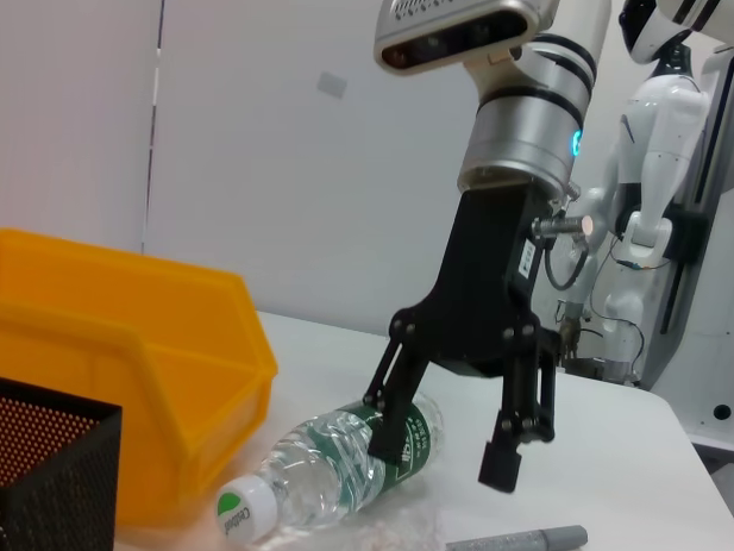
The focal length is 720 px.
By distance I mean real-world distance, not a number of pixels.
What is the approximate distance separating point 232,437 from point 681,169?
5.090 ft

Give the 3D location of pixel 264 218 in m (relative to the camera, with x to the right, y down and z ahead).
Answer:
(-0.115, -0.064, 0.812)

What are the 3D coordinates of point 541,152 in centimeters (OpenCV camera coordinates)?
(8.9, -6.3, 37.3)

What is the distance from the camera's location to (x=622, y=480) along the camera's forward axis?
54.4 centimetres

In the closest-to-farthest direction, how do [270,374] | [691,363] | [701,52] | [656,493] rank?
[270,374] → [656,493] → [691,363] → [701,52]

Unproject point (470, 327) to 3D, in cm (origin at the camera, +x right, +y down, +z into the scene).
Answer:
(5.1, 2.6, 35.6)

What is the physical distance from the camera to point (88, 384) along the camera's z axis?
1.206 feet

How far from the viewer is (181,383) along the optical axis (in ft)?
1.592

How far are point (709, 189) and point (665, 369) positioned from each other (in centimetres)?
46.8

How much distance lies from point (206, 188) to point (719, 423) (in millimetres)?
1597

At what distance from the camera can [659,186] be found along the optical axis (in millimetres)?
1721

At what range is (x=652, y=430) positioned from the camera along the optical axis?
648 millimetres

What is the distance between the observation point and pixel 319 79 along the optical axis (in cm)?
77.4

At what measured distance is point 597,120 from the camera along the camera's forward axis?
7.509 feet

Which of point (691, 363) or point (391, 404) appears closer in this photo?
point (391, 404)

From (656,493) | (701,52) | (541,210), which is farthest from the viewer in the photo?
(701,52)

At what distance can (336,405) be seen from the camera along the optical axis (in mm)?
594

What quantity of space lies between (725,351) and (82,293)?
174.5 cm

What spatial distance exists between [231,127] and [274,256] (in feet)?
0.489

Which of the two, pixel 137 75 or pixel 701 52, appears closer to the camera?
pixel 137 75

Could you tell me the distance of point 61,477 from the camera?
0.257 meters

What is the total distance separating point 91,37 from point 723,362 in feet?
5.608

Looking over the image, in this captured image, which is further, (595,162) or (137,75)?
(595,162)
